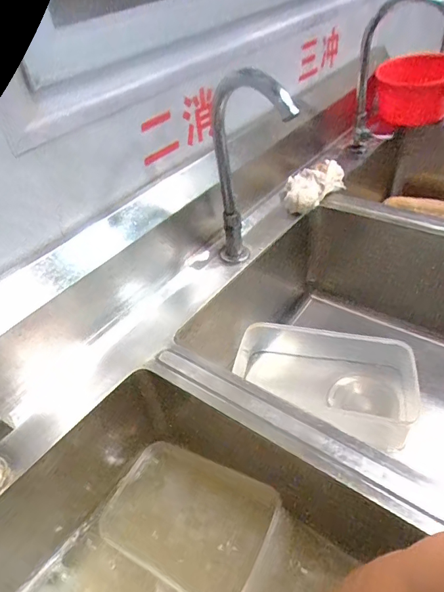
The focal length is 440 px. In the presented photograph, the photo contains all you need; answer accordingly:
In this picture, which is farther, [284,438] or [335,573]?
[335,573]

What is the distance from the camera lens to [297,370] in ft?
2.457

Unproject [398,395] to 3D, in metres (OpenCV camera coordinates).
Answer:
(0.283, 0.160, 0.706)

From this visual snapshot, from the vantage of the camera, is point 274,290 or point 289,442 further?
point 274,290

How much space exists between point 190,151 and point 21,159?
28.2cm

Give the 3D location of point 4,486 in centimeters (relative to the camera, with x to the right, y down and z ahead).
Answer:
(-22.2, 19.5, 45.0)

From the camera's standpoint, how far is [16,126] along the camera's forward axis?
45.8 cm

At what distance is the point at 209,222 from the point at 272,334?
0.214 m

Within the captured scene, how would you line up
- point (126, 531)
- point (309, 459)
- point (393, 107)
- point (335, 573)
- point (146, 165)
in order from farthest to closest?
point (393, 107), point (146, 165), point (126, 531), point (335, 573), point (309, 459)

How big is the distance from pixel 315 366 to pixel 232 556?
33.2 cm

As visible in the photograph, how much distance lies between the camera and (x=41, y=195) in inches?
19.78

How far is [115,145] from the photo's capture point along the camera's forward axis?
22.75 inches

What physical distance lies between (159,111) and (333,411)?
0.536m

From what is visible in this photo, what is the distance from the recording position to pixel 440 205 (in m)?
1.088

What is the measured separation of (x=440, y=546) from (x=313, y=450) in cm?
15.9

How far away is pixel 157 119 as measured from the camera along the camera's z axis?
61.6 cm

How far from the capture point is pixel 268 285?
35.44 inches

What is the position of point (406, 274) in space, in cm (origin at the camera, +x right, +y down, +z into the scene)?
(33.0, -3.9, 78.4)

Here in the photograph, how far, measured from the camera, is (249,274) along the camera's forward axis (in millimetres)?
890

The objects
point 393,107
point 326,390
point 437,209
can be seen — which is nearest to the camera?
point 326,390

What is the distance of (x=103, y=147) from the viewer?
0.561m

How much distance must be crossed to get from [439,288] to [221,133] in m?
0.459

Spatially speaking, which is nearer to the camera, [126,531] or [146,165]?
[126,531]
